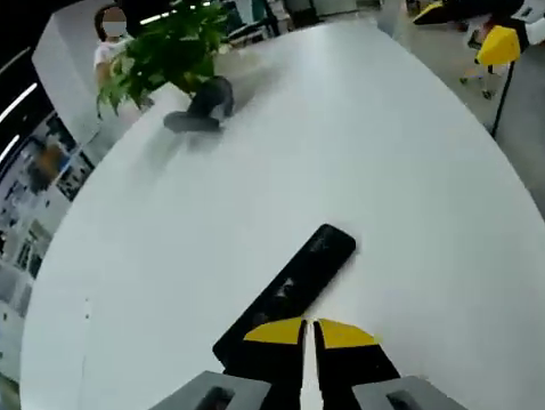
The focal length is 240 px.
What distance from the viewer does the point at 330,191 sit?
247mm

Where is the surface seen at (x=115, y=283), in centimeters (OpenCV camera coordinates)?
(-23.7, 11.5, 28.8)

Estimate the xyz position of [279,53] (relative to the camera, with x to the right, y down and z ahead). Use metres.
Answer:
(0.006, -0.568, 0.781)

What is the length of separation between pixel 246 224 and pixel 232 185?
77mm

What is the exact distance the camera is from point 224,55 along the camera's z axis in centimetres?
46.1

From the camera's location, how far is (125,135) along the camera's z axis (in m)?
0.865

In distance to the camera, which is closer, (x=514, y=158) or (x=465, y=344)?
(x=465, y=344)

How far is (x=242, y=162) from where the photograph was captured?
1.136 feet

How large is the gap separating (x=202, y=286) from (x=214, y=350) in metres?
0.074

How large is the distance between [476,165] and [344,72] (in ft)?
1.206

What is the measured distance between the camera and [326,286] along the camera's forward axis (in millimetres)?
184

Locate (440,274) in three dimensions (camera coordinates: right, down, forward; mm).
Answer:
(127, 56, 148)

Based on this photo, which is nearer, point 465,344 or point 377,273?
point 465,344

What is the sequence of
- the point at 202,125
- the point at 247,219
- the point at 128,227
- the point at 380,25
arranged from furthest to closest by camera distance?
the point at 380,25 → the point at 202,125 → the point at 128,227 → the point at 247,219

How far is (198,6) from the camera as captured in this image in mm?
392

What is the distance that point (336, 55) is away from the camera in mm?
558

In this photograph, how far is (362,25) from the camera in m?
0.810

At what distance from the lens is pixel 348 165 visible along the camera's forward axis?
26.2cm

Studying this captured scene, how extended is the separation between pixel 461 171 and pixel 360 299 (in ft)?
0.560

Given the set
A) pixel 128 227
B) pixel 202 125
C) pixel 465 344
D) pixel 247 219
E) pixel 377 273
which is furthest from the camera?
pixel 202 125

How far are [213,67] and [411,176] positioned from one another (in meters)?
0.458

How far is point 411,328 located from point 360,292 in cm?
4.9

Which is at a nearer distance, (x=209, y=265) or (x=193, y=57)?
(x=209, y=265)
